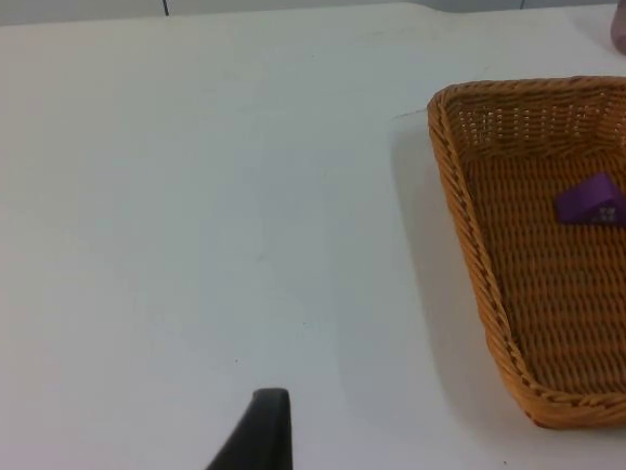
Question: What's the z-distance of the spot at pixel column 273, row 251 from the camera, in meters?
Answer: approx. 0.524 m

Question: What's the z-distance of the spot at pixel column 173, row 278 from the camera, in meters?
Answer: approx. 0.507 m

Question: What's the z-distance of the spot at pixel column 218, row 52 from the camera, in meters?
Answer: approx. 0.715 m

Question: What's the z-distance of the spot at pixel column 553, row 440 from the camera, in meters?
Answer: approx. 0.418 m

Question: What's the z-distance of the spot at pixel column 85, row 336 from the camera, in meters?
Answer: approx. 0.474 m

